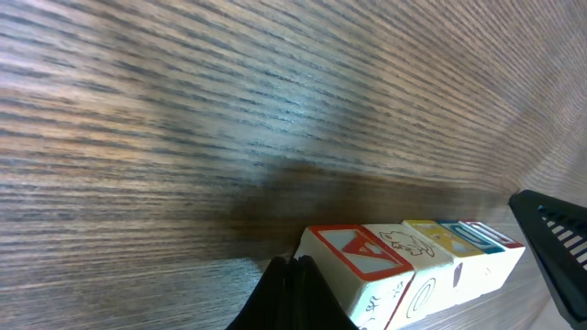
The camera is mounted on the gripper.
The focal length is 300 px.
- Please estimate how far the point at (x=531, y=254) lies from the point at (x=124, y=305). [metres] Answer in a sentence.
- The real-world distance between the point at (x=531, y=254) and the point at (x=124, y=305) is approximately 0.393 m.
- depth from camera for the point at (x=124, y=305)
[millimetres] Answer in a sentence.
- Looking through the camera, the point at (x=124, y=305) is about 81 mm away.
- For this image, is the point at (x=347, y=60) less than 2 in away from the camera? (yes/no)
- No
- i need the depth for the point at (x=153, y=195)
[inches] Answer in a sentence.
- The point at (x=153, y=195) has a depth from the camera of 2.9 in.
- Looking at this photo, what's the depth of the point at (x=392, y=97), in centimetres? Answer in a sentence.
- The camera is separated from the point at (x=392, y=97) by 10.5 cm.
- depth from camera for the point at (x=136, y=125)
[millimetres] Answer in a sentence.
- The point at (x=136, y=125) sits 65 mm from the camera.
